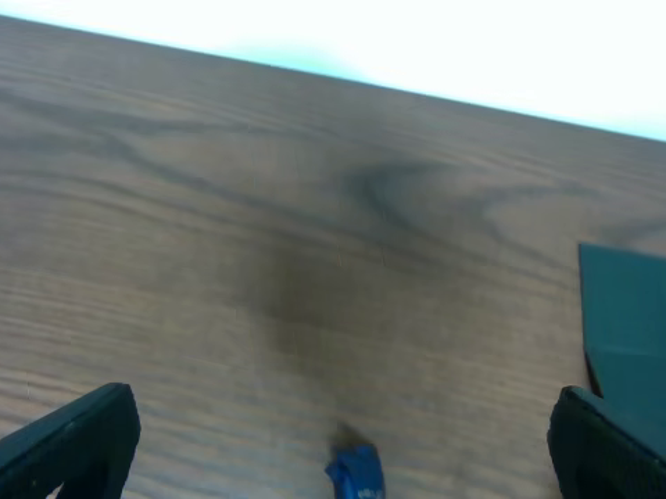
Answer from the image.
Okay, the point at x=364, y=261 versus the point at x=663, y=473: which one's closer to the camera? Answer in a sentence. The point at x=663, y=473 sits closer.
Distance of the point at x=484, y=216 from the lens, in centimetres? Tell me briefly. About 33.2 cm from the camera.
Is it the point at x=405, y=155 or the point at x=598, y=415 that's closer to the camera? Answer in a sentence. That would be the point at x=598, y=415.
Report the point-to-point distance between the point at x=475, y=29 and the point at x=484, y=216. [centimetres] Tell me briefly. Roughly 14.2 cm.
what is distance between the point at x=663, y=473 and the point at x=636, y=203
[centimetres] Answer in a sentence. I'd say 34.8 cm.
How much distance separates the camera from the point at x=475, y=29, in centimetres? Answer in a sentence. The point at x=475, y=29 sits about 33.6 cm away.
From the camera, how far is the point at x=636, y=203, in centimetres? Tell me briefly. 34.5 cm, roughly.
